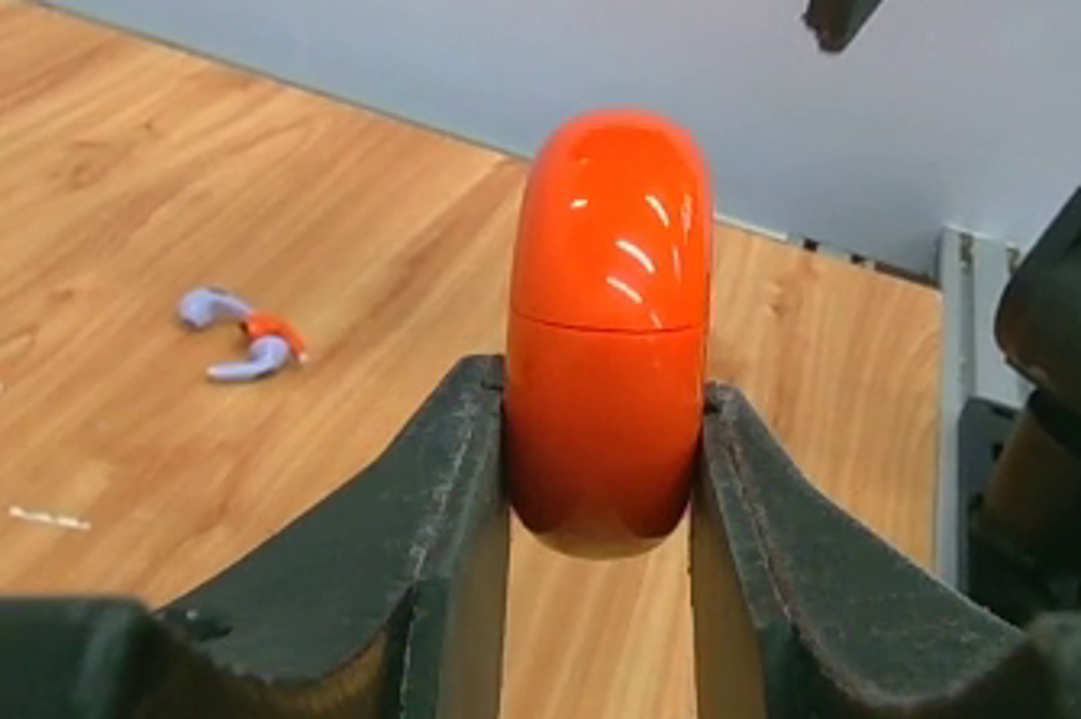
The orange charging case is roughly 1.9 cm across.
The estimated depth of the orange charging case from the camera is 12.1 cm.
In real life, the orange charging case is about 4.5 cm long.
